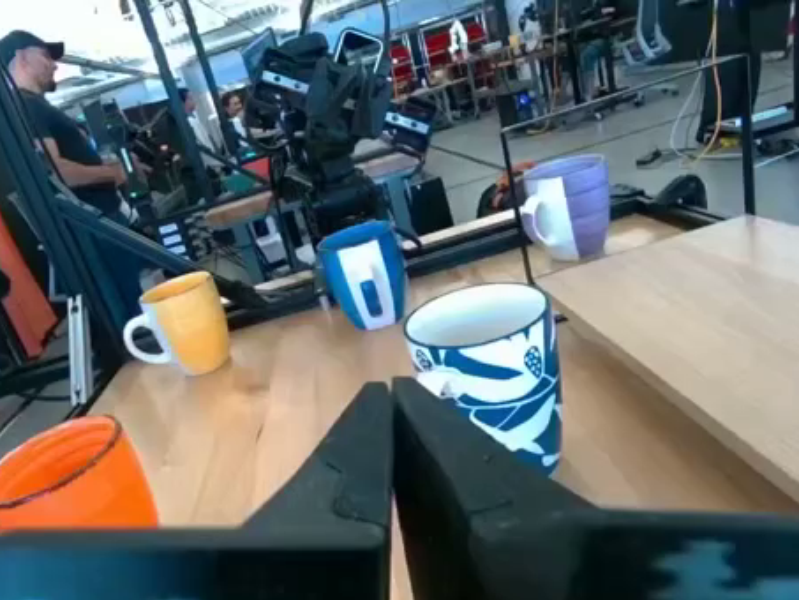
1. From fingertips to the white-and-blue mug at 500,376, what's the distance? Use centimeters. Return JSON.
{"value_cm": 20.8}
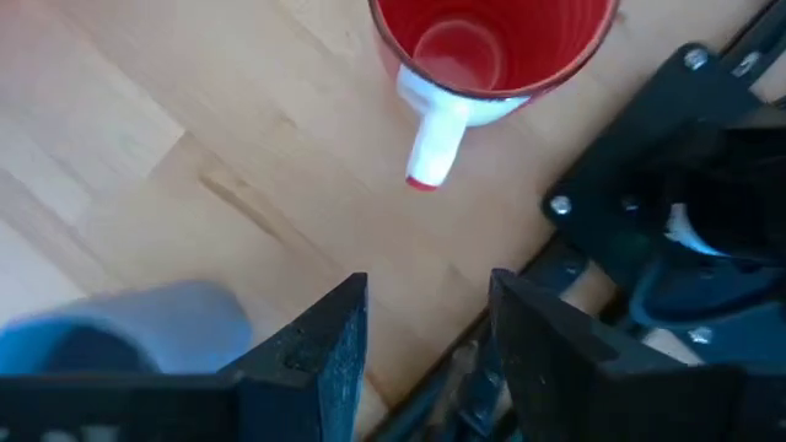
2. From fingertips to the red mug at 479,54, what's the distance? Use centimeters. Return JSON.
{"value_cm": 17.0}
